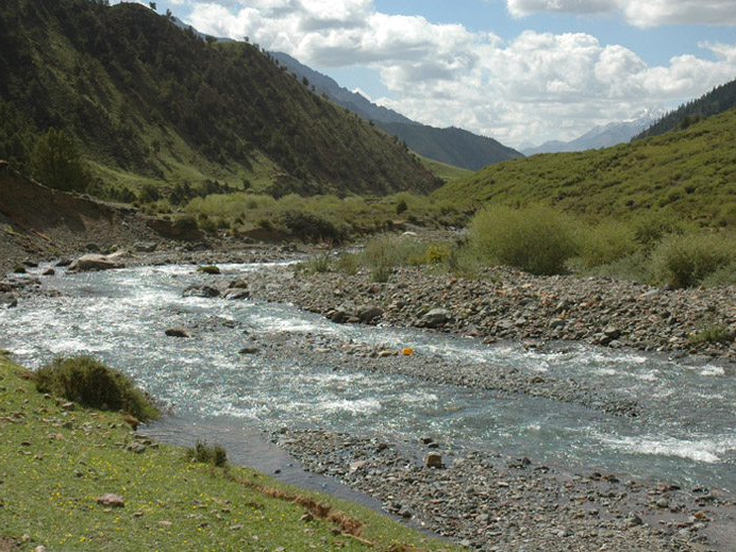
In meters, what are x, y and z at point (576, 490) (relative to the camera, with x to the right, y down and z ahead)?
(3.00, 3.08, 8.86)

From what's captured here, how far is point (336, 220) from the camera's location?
52576 mm

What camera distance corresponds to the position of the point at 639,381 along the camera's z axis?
564 inches

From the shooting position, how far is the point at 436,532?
25.6 ft

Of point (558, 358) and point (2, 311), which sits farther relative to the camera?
point (2, 311)

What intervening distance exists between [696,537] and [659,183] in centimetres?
4977

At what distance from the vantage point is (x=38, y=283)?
26.5 metres

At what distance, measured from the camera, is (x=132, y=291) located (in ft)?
86.4

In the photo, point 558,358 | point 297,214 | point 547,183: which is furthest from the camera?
point 547,183

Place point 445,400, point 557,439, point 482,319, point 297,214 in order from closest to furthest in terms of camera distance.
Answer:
point 557,439, point 445,400, point 482,319, point 297,214

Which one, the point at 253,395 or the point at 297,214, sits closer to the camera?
the point at 253,395

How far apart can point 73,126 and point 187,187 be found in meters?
18.0

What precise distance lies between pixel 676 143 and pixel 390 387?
6104 cm

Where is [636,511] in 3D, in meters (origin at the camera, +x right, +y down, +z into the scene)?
(3.60, 3.15, 8.26)

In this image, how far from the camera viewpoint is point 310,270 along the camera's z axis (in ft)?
97.6

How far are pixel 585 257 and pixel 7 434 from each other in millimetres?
25094

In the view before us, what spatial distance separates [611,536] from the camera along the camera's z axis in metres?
7.54

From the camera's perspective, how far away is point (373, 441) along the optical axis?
35.3ft

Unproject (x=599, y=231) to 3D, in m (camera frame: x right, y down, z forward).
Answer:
(11.05, -2.13, 29.50)

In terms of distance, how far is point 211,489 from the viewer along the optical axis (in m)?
7.68

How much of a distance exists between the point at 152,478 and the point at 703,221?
39.8m

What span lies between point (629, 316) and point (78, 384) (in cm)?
1517

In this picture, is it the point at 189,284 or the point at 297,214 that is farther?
the point at 297,214
